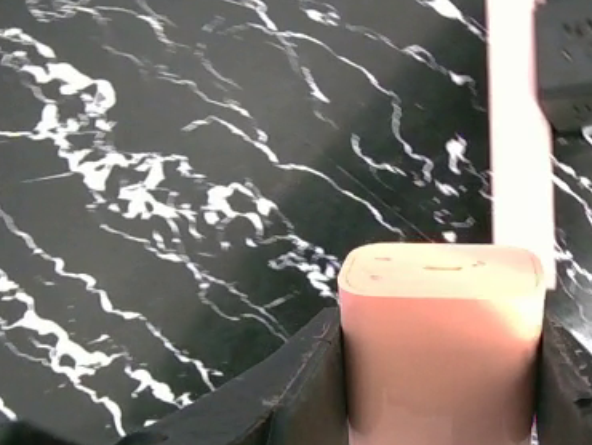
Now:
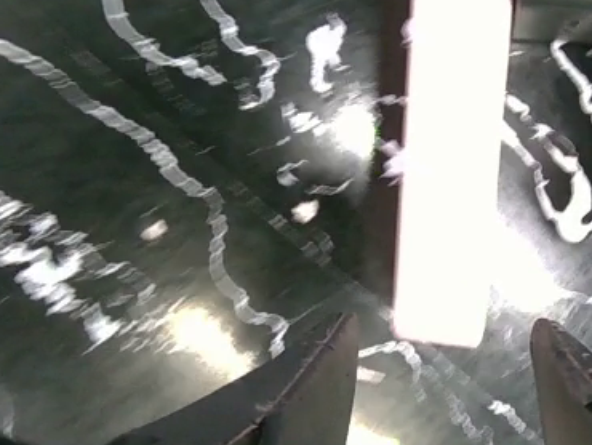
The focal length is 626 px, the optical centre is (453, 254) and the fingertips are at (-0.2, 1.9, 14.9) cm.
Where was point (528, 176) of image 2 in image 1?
[580, 209]
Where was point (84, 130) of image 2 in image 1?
[341, 203]
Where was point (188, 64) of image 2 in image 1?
[389, 167]
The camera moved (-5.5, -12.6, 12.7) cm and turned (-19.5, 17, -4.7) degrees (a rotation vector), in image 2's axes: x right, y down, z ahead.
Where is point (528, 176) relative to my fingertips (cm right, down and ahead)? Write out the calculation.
In image 1: (580, 209)
Lens distortion: small
Without the rotation = (580, 209) rotated by (19.5, -17, 4.7) degrees = (406, -14)
Shift in y = -14 − 176 = -190 px
Pixels from centre = -14 − 254 = -268 px
Depth = (focal length × move down − pixels from centre × move ahead) ÷ shift = (626 × (-12.6) − (-268) × 12.7) ÷ (-190) = (-7887.6 − (-3403.6)) ÷ (-190) = -4484 ÷ (-190) = 23.6 cm
Right of the camera = (x − centre x) × depth ÷ focal length = (528 − 453) × 23.6 ÷ 626 = 2.8 cm
Down from the camera = (y − centre y) × depth ÷ focal length = (176 − 254) × 23.6 ÷ 626 = -2.9 cm
From the fingertips = (right, down, depth) − fingertips = (2.8, -2.9, 23.6) − (-0.2, 1.9, 14.9) = (3.0, -4.8, 8.7) cm
Would the fingertips close on that exact spot? no
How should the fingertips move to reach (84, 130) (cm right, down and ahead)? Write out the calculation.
In image 1: (341, 203)
Lens distortion: small
Without the rotation = (341, 203) rotated by (19.5, -17, 4.7) degrees = (123, -68)
Shift in y = -68 − 130 = -198 px
Pixels from centre = -68 − 254 = -322 px
Depth = (focal length × move down − pixels from centre × move ahead) ÷ shift = (626 × (-12.6) − (-322) × 12.7) ÷ (-198) = (-7887.6 − (-4089.4)) ÷ (-198) = -3798.2 ÷ (-198) = 19.2 cm
Right of the camera ≈ -11.5 cm
Down from the camera ≈ -3.8 cm
From the fingertips = (right, down, depth) − fingertips = (-11.5, -3.8, 19.2) − (-0.2, 1.9, 14.9) = (-11.3, -5.7, 4.3) cm
Would the fingertips close on that exact spot? no
